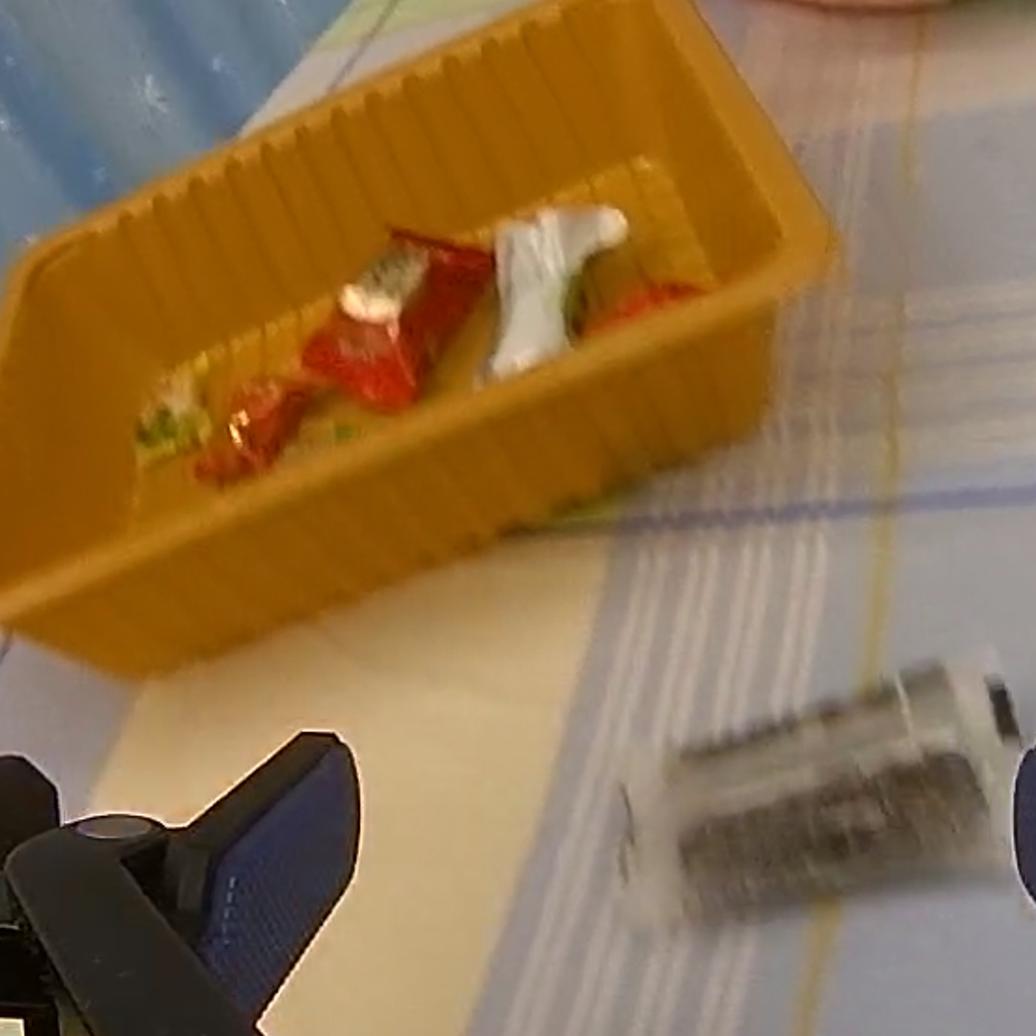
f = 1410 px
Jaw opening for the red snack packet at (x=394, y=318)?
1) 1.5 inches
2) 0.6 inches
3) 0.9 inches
1

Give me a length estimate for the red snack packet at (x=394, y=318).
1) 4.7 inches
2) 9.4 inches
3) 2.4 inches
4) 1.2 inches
3

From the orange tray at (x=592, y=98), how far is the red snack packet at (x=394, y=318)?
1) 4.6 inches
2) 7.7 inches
1

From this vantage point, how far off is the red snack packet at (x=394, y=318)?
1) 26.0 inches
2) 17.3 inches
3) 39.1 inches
2

